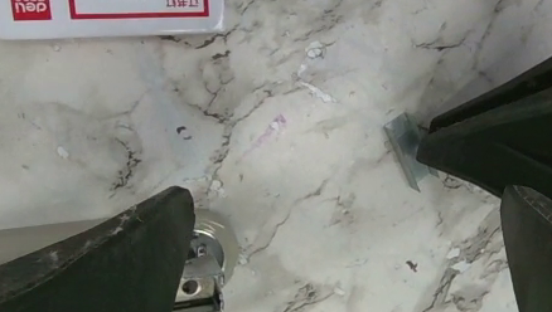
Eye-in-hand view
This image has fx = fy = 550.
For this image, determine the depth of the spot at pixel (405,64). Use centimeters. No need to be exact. 24 cm
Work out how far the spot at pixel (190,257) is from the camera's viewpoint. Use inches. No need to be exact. 9 in
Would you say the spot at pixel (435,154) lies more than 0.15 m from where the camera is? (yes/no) yes
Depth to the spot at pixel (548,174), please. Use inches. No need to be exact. 8 in
